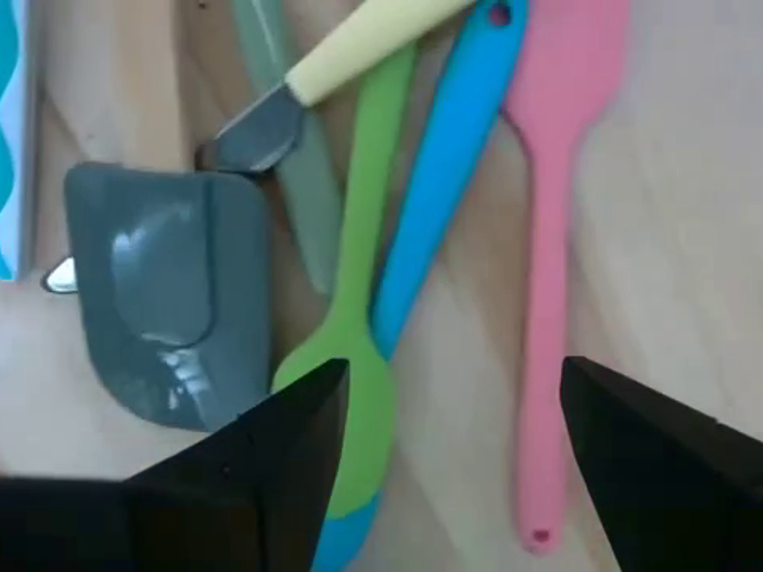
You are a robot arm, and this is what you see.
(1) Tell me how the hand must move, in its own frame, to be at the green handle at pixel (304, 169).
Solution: In the end effector's own frame, reaching the green handle at pixel (304, 169) takes a move of 4.1 cm to the left, 3.5 cm up and 5.8 cm forward.
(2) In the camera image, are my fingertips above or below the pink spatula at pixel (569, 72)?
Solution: In the camera image, the fingertips are below the pink spatula at pixel (569, 72).
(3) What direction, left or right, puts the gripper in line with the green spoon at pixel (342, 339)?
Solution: Left, I think.
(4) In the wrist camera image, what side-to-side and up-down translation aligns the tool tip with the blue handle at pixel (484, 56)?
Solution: 1.0 cm to the right and 6.5 cm up to line up with the blue handle at pixel (484, 56).
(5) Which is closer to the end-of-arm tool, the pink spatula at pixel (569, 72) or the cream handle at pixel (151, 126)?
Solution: The pink spatula, it's closer.
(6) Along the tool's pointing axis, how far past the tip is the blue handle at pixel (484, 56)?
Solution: 5.5 cm more.
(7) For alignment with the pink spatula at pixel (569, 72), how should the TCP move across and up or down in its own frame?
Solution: The alignment correction needed for the pink spatula at pixel (569, 72) in the gripper's frame is 3.6 cm to the right and 6.2 cm up.
